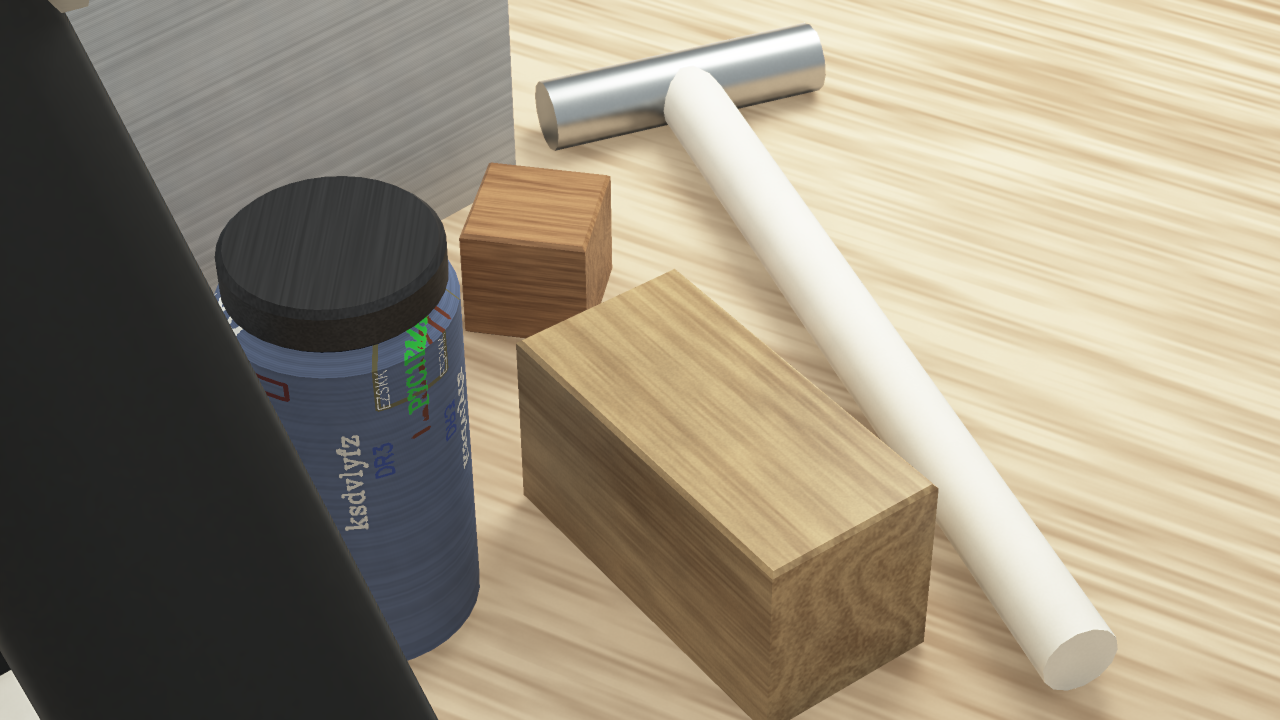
Between the cube at <534, 249> and the jar at <366, 381>, the greater distance from the camera belongs to the cube.
Looking at the hammer at <840, 314> and the spot at <36, 66>, the one further back is the hammer at <840, 314>.
From the camera's viewpoint, the closer of the block at <726, 495> and the spot at <51, 343> is the spot at <51, 343>.
Comparing the spot at <582, 639> with the spot at <945, 42>, the object at greater depth is the spot at <945, 42>.
Measured from the camera, the spot at <411, 82> sits behind the spot at <1148, 705> by 134 mm.
